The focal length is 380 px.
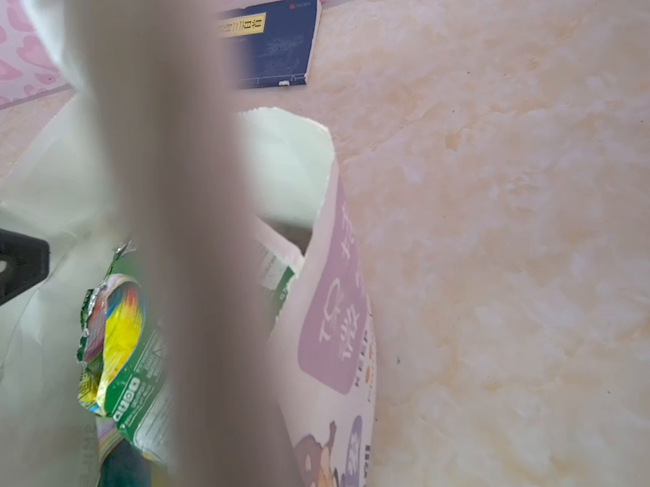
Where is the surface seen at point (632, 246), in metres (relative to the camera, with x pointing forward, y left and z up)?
(0.357, -0.239, 0.001)

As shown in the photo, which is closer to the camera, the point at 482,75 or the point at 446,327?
the point at 446,327

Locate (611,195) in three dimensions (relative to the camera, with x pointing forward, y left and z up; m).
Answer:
(0.374, -0.237, 0.042)

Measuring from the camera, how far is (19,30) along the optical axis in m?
0.531

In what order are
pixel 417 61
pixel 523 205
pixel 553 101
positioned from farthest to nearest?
pixel 417 61, pixel 553 101, pixel 523 205

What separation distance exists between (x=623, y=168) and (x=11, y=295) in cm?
45.5

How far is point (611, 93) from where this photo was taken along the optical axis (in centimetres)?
40.4

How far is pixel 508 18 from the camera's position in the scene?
45.6 centimetres

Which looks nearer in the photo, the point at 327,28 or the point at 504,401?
the point at 504,401

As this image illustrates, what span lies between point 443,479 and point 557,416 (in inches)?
3.68

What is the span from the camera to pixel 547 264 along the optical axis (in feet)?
1.192

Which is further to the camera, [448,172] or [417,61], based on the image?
[417,61]

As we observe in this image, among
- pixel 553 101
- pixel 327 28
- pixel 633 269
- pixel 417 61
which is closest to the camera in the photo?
pixel 633 269

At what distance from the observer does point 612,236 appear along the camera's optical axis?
1.190ft

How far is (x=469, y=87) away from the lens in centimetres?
43.6

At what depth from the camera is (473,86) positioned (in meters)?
0.436

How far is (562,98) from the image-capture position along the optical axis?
412 mm

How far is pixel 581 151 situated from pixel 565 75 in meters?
0.084

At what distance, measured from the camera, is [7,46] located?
55.3 centimetres

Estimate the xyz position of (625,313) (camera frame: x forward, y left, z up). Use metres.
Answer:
(0.343, -0.221, -0.047)

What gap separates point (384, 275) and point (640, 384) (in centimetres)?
18.6

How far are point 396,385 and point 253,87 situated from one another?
38.3 cm

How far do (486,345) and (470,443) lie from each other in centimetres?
7.1
